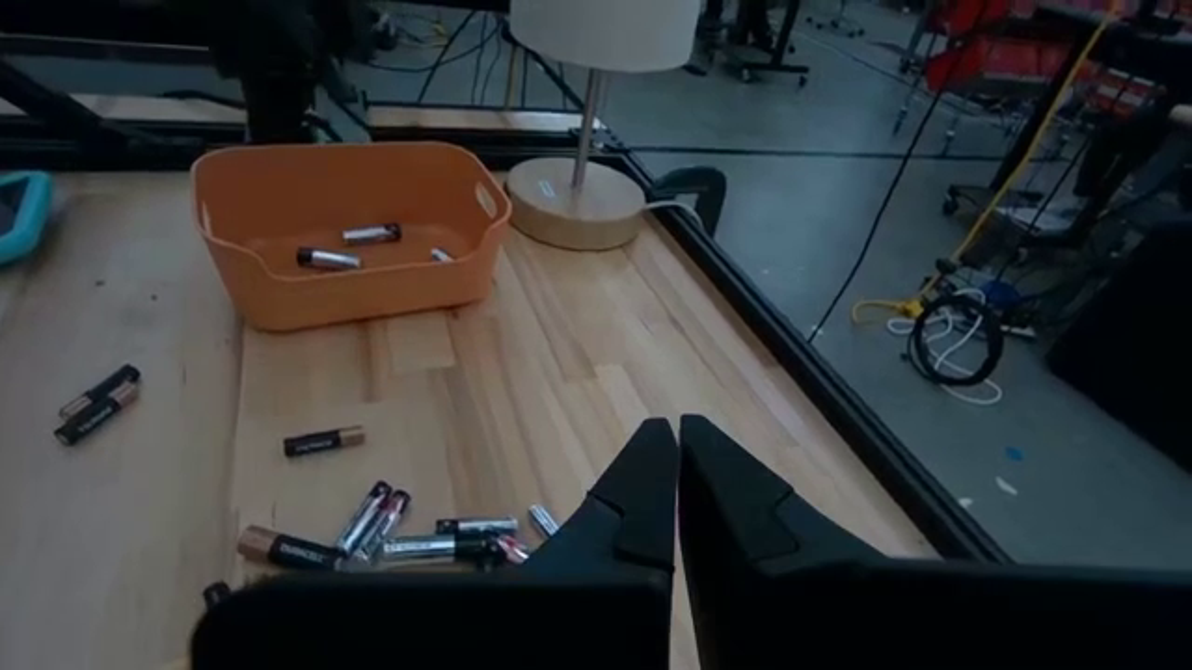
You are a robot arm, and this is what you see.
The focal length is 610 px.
distance from the battery at (x=321, y=259) to the orange tray at (x=284, y=196)?

about 6.1 cm

check: width of the orange tray at (x=284, y=196) < 50 cm? Write 1 for yes and 0 for no.

1

